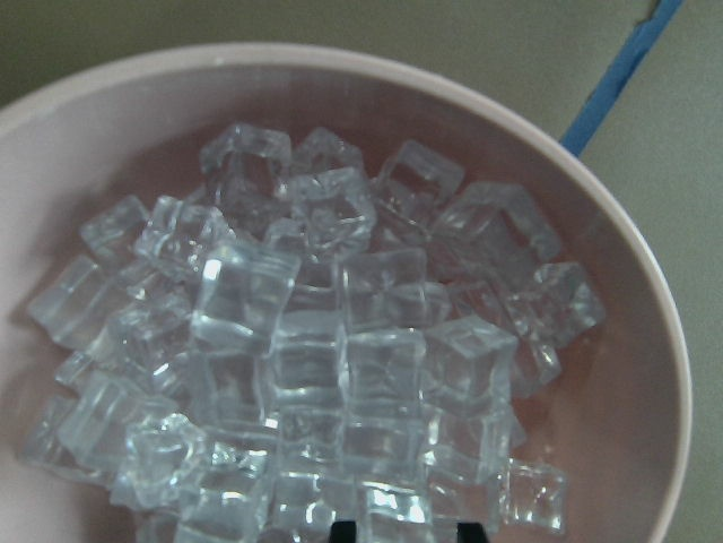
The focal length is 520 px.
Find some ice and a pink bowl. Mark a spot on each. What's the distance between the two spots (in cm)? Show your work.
Ice: at (246, 283), depth ≈ 14.1 cm
Pink bowl: at (119, 129), depth ≈ 11.9 cm
Offset in the image plane ≈ 4.3 cm
Depth offset = 14.1 − 11.9 = 2.2 cm
Total distance = √(offset in the image plane² + depth offset²) = √(4.3² + 2.2²) = 4.8 cm
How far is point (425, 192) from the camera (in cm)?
14.9
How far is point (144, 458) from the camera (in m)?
0.15
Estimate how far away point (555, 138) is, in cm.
20.4
